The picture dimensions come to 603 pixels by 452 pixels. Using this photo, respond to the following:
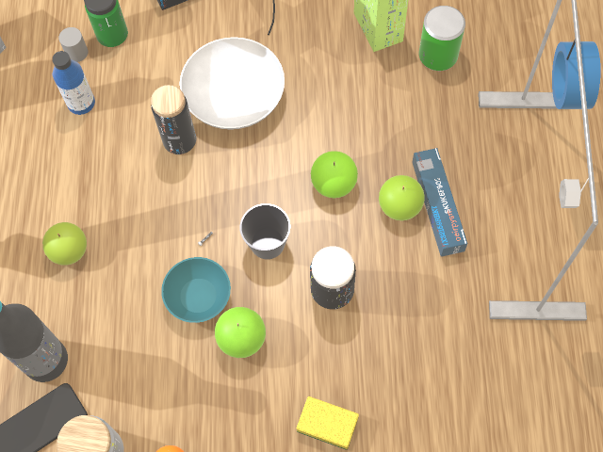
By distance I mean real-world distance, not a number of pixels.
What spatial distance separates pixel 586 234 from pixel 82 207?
0.881m

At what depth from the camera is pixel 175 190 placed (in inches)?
68.68

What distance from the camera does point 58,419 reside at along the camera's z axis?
1.583 meters

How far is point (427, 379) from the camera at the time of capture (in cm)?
160.2

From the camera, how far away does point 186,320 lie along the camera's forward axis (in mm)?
1613

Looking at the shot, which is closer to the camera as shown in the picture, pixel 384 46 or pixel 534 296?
pixel 534 296

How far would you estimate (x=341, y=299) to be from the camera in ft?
5.277

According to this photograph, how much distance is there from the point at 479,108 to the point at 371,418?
1.994ft

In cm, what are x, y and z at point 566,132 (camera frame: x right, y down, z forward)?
(48.1, -17.0, 177.2)

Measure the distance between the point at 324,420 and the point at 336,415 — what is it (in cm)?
2.1

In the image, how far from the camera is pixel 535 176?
1.739 metres

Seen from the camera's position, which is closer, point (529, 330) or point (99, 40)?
point (529, 330)

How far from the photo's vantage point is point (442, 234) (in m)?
1.659

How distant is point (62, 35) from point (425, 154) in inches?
27.81

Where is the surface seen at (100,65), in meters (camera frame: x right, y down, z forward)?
(-0.381, -0.304, 1.849)

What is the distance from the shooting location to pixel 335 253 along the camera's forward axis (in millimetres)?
1565

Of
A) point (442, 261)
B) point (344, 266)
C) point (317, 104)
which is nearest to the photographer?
point (344, 266)

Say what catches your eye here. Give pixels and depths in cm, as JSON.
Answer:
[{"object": "can", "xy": [441, 38], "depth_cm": 172.8}]
